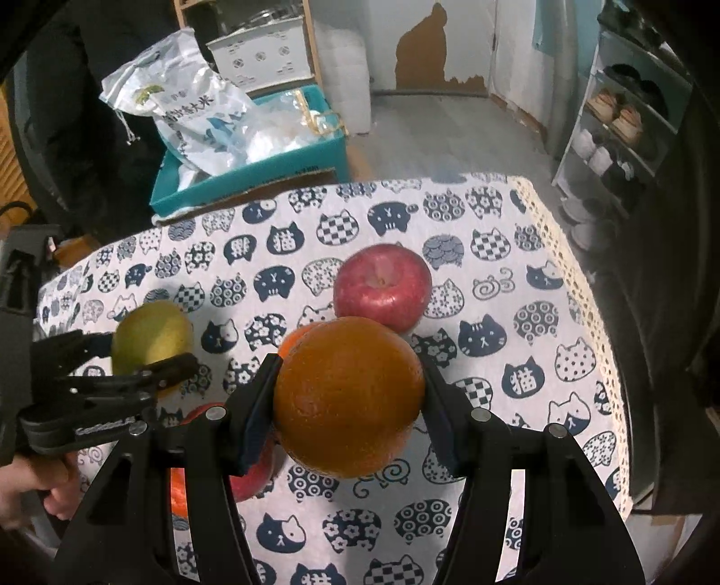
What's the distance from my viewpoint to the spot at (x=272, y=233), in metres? 0.267 metres
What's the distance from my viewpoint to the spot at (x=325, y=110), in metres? 0.449 metres
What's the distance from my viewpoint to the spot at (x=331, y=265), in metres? 0.257 metres
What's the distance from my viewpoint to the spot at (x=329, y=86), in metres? 0.793 metres
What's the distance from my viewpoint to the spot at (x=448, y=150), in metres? 0.919 metres
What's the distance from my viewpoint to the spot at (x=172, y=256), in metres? 0.274 metres
